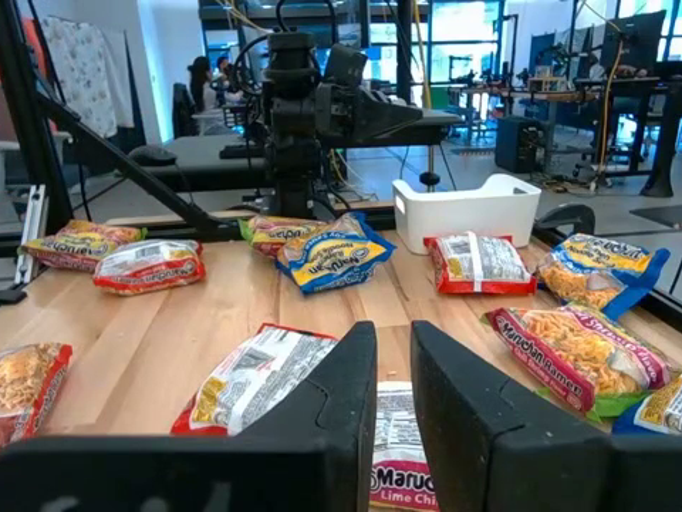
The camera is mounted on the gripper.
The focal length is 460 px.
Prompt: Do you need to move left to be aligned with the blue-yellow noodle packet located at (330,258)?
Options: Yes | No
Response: Yes

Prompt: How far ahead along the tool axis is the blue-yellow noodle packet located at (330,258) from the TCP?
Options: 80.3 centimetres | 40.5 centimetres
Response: 40.5 centimetres

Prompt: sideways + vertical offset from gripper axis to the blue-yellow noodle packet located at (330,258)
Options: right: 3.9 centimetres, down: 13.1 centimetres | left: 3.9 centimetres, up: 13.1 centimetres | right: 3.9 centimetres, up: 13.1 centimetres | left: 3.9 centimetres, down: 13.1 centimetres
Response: left: 3.9 centimetres, down: 13.1 centimetres

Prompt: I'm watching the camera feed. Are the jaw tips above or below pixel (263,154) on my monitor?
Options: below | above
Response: below

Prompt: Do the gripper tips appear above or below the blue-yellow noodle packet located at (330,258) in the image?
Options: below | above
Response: below

